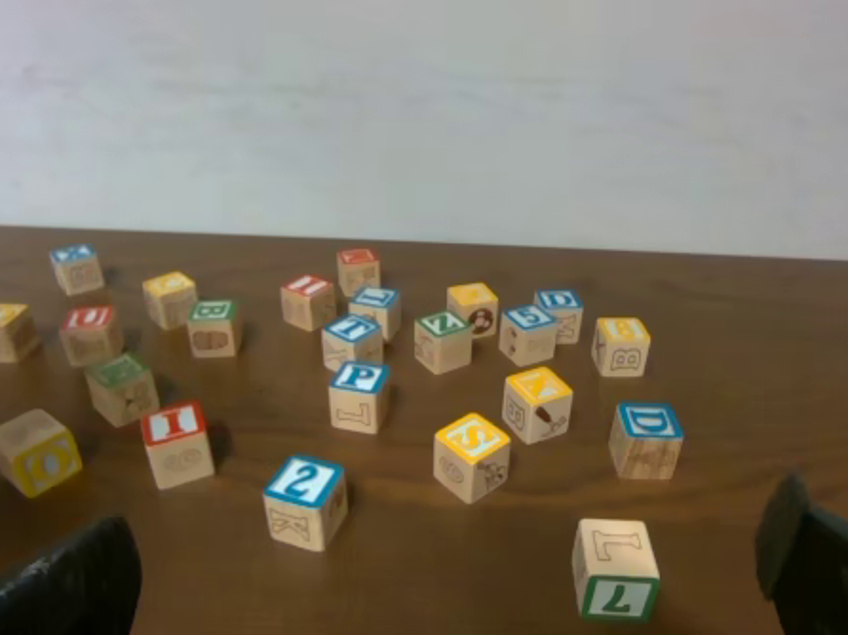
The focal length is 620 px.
Need the left-right offset of the yellow-faced cube wrt the fingertips. Roughly is fine. Tell me briefly.
Roughly 14 mm to the right for the yellow-faced cube.
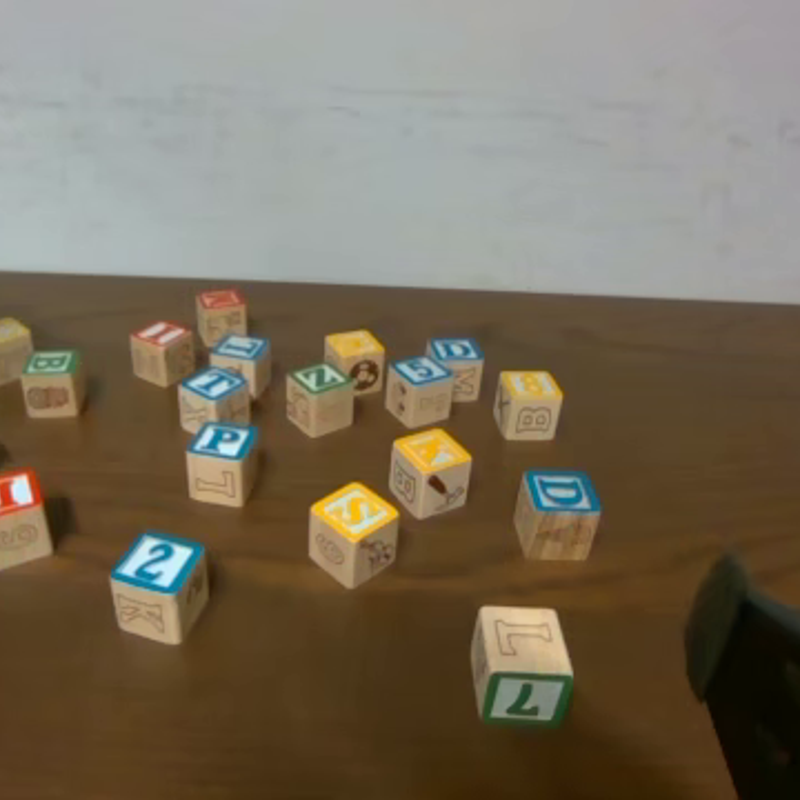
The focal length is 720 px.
Need the left-right offset of the green-lettered cube wrt the fingertips. Roughly is fine. Tell me briefly.
Roughly 70 mm to the right for the green-lettered cube.
